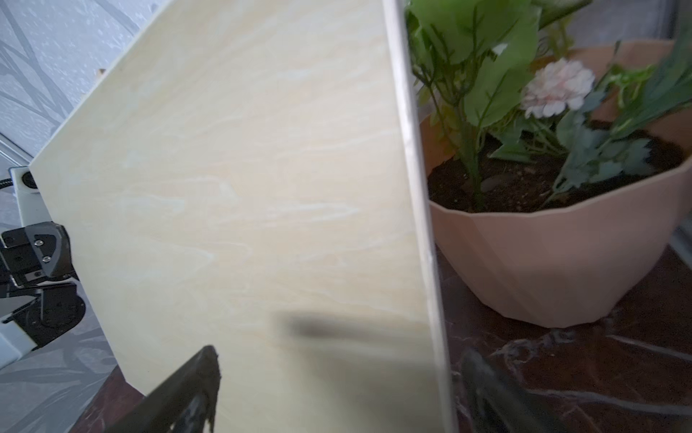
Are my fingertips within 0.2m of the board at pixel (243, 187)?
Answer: yes
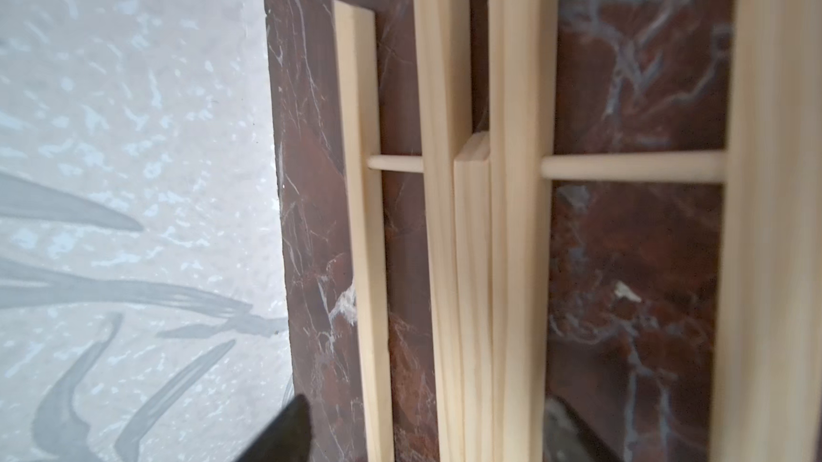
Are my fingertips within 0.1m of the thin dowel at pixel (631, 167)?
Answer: yes
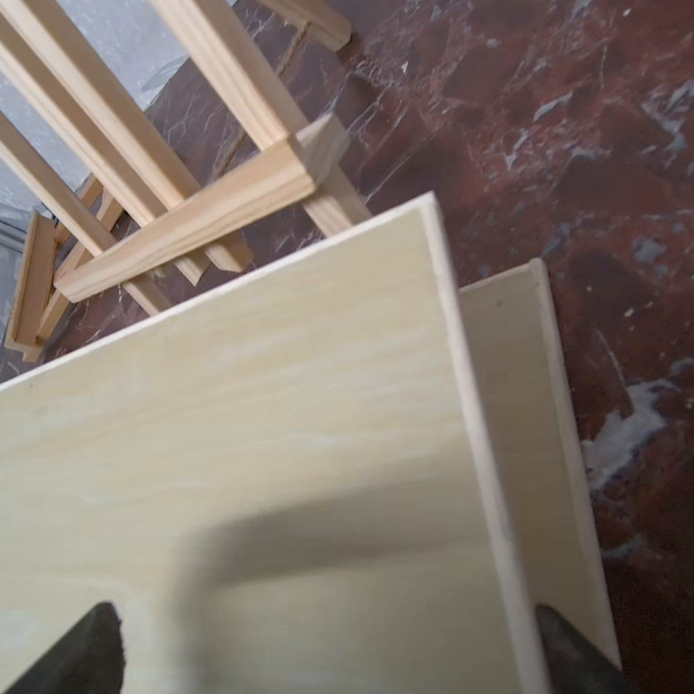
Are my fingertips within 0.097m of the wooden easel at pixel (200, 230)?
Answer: no
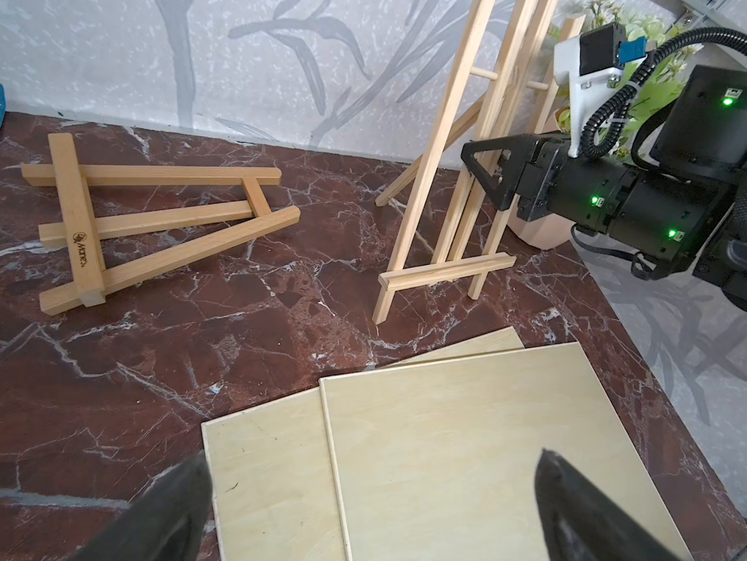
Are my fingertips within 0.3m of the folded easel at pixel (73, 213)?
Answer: no
